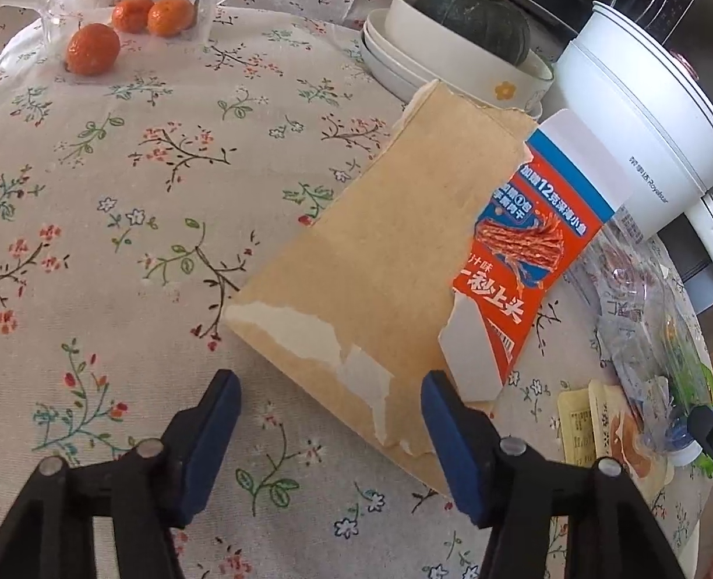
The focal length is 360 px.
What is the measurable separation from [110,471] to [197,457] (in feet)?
0.074

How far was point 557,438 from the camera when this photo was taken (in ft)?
0.531

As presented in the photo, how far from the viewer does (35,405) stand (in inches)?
3.34

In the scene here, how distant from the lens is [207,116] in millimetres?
179

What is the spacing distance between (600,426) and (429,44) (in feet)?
0.862

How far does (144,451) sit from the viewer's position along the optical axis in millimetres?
68

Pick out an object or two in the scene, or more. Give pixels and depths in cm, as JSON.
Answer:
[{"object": "torn orange snack carton", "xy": [539, 236], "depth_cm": 18.0}]

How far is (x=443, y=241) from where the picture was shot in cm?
18.1

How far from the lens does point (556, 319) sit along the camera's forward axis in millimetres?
203

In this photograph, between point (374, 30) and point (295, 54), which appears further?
point (295, 54)

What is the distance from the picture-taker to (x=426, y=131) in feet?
0.602

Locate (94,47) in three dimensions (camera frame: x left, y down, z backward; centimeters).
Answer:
(17.1, -16.4, -14.9)

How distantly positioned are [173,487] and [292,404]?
0.215 feet

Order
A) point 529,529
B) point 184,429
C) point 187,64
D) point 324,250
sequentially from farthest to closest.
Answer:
1. point 187,64
2. point 324,250
3. point 184,429
4. point 529,529

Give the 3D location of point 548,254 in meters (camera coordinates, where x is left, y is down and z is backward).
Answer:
(-0.110, -0.019, -0.183)

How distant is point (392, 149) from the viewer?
0.617 ft

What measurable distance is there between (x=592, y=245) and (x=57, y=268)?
336mm

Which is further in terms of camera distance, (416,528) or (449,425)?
(416,528)
